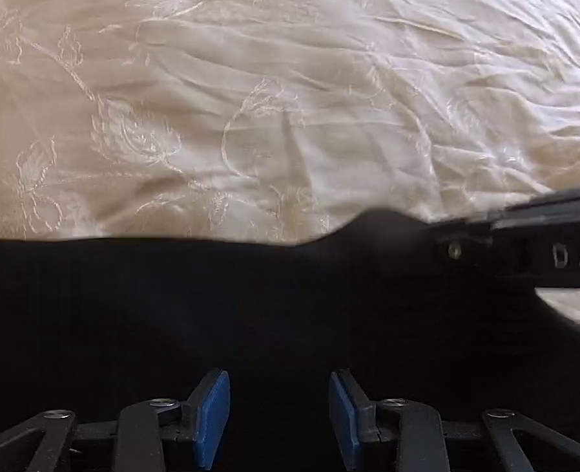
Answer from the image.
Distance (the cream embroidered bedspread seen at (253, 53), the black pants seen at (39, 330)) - 24.4 centimetres
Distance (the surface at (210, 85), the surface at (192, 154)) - 6.3 centimetres
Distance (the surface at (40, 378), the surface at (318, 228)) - 16.8 centimetres
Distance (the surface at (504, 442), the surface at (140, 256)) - 19.0 centimetres
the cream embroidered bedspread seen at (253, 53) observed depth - 33.4 centimetres
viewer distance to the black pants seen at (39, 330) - 19.0 centimetres
